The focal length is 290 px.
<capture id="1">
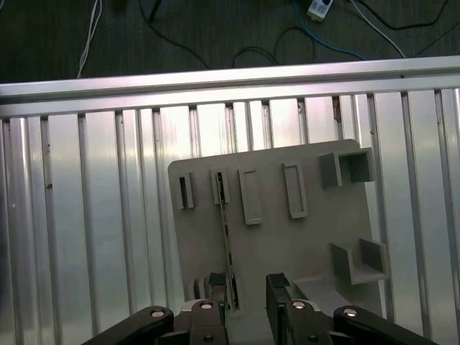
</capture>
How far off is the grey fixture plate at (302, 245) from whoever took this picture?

11.8 in

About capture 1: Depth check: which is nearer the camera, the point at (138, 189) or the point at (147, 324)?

the point at (147, 324)

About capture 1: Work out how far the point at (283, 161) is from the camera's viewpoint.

11.9 in

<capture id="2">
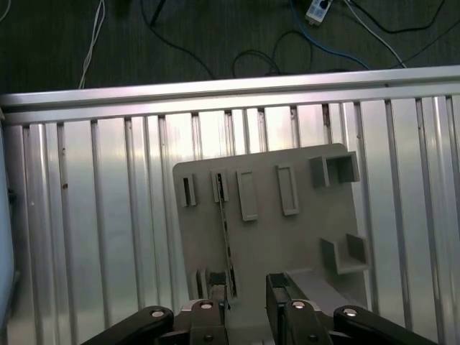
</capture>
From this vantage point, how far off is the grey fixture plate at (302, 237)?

13.1 in

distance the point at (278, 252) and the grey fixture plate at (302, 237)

1.3 in

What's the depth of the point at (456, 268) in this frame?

13.6 in

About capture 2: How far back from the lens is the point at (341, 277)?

13.1 in

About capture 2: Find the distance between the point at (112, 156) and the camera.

13.2 in

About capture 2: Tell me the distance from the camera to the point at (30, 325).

12.7 in

